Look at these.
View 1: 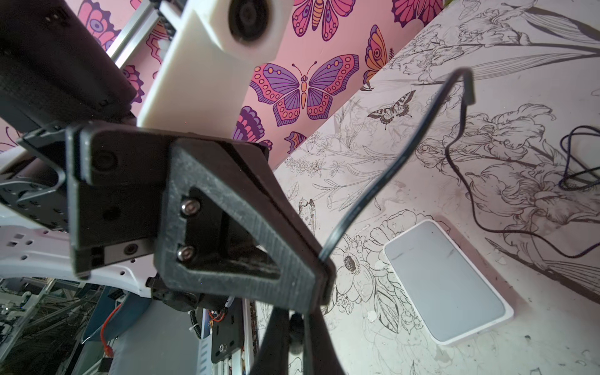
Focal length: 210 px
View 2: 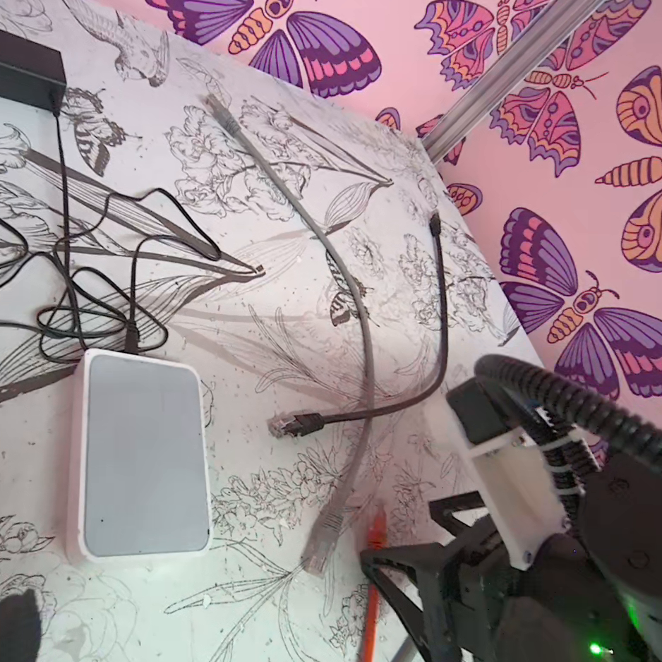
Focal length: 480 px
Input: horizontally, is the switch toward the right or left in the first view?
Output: Right
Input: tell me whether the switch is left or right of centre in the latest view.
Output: Left
